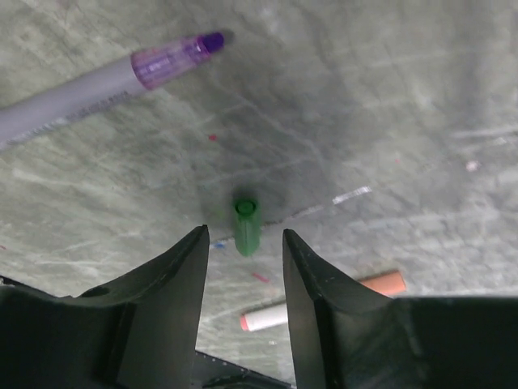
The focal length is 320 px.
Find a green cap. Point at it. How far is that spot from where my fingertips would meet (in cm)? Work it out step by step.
Where the fingertips would meet: at (245, 234), depth ≈ 14.9 cm
Green cap: at (247, 232), depth ≈ 14.6 cm
Ahead = object depth − fingertip depth = 14.6 − 14.9 = -0.3 cm
Right of the fingertips ≈ 0.1 cm
Down from the fingertips ≈ -0.1 cm
Distance = √(ahead² + right² + down²) = √((-0.3)² + 0.1² + (-0.1)²) = 0.3 cm
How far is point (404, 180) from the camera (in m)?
0.138
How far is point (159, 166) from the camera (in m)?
0.127
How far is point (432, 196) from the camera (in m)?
0.147
